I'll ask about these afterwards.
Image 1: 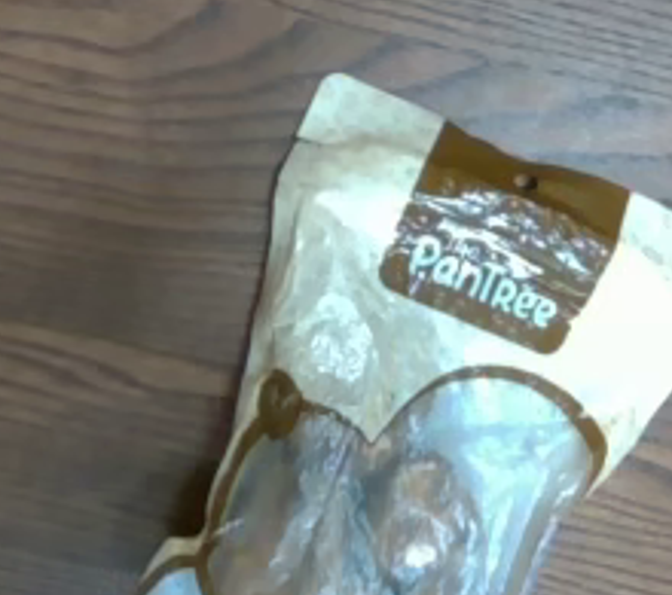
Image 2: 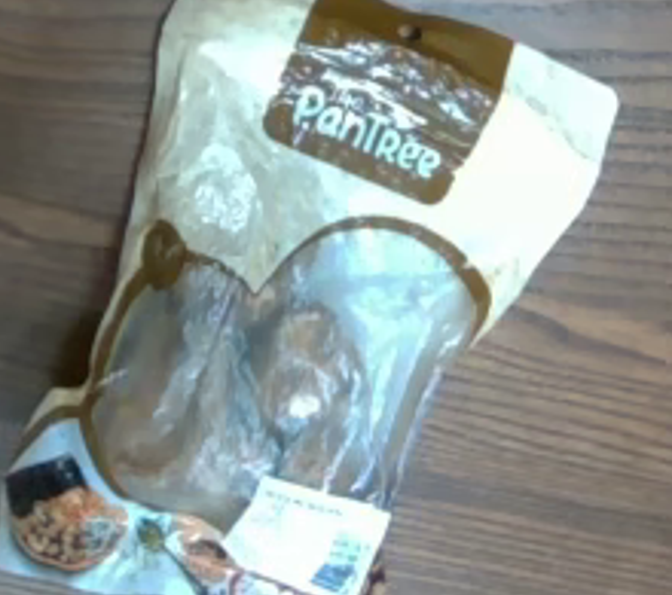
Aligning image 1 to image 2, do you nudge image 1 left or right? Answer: left
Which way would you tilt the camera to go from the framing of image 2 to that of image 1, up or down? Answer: up
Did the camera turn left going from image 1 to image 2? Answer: no
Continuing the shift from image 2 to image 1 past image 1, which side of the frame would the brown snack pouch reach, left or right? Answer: right
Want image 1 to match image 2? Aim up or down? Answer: down
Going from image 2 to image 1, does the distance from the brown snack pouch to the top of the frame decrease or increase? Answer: increase
